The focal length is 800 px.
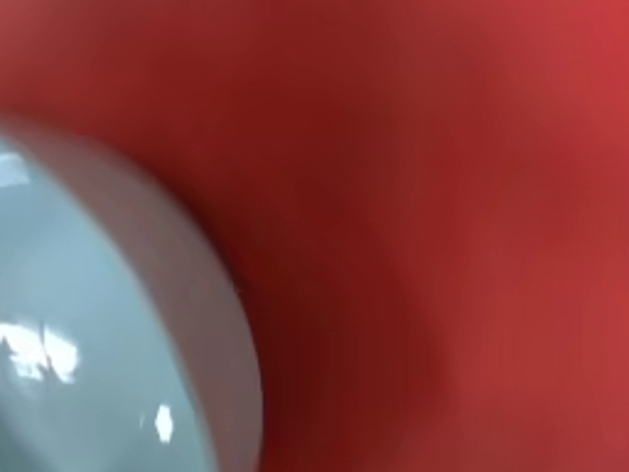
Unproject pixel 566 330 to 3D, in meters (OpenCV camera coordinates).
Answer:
(0.040, 0.016, 0.134)

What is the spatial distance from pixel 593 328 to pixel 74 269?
0.09 m

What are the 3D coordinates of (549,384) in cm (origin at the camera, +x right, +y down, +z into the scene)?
(3.9, 2.5, 13.7)

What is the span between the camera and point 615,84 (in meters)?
0.12

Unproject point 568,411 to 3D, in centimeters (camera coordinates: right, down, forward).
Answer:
(4.2, 2.9, 13.7)

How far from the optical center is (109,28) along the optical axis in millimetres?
148

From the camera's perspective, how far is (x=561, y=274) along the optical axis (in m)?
0.13

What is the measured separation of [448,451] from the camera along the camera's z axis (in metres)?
0.14

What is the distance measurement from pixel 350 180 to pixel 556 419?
53mm

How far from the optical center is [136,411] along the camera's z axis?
158 mm

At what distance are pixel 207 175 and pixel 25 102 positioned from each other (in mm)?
42

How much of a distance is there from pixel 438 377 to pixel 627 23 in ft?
0.21

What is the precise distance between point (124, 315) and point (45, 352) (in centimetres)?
2.2

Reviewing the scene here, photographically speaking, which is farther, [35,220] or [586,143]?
[35,220]

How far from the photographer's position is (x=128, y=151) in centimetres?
15.2

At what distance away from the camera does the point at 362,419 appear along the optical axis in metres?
0.15

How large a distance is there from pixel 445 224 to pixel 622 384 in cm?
3.8

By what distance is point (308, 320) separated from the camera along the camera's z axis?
14.8 centimetres

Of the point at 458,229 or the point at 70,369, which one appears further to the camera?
the point at 70,369

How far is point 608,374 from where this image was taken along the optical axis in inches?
5.27

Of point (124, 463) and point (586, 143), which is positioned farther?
point (124, 463)
